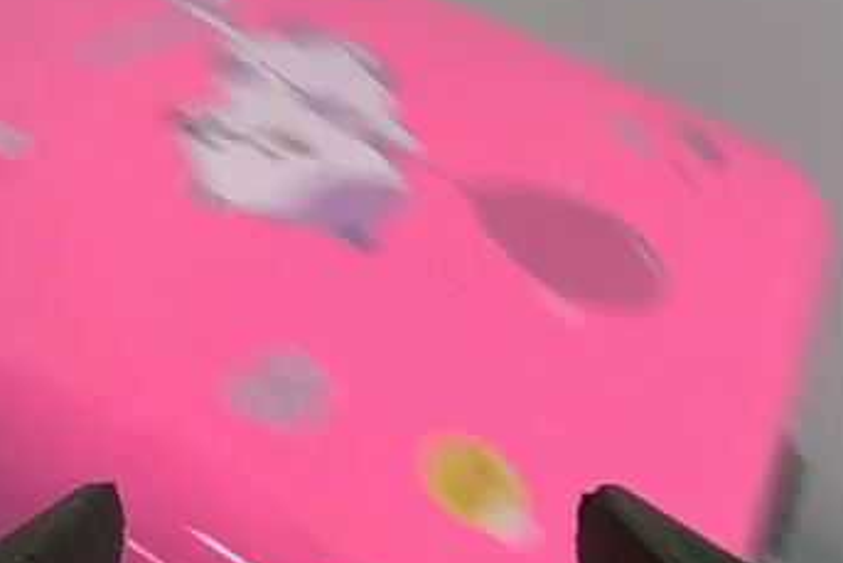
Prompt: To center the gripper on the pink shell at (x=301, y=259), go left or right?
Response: Left for the pink shell at (x=301, y=259).

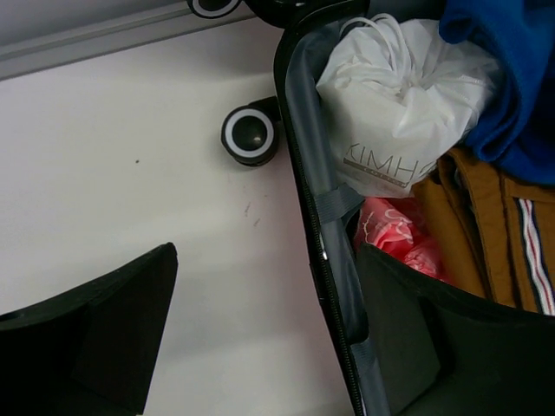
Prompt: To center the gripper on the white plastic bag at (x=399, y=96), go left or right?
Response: Right for the white plastic bag at (x=399, y=96).

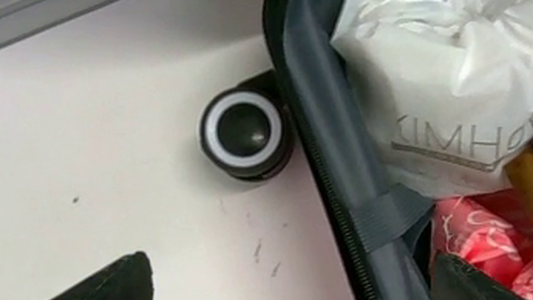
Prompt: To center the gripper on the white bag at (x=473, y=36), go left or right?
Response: Right for the white bag.

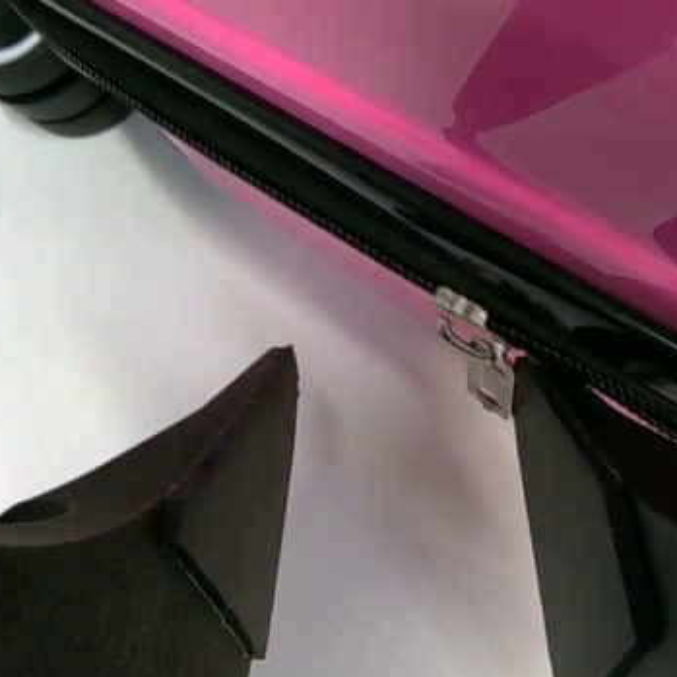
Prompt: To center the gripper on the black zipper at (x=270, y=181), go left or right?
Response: Left for the black zipper at (x=270, y=181).

